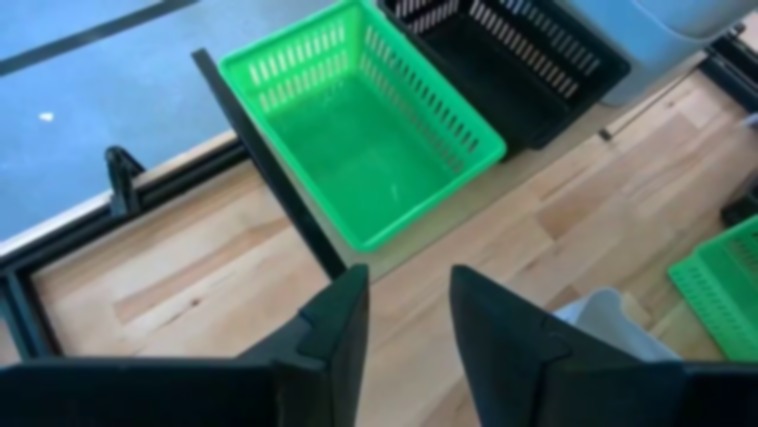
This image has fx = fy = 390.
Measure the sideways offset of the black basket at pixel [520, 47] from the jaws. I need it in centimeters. 10.8 cm to the right.
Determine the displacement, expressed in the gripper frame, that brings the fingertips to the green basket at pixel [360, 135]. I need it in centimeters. 2.8 cm to the left, then 1.2 cm up, then 21.0 cm forward.
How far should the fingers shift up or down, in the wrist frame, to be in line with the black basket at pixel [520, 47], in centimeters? 8.0 cm up.
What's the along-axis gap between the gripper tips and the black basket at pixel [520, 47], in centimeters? Roughly 26.1 cm.
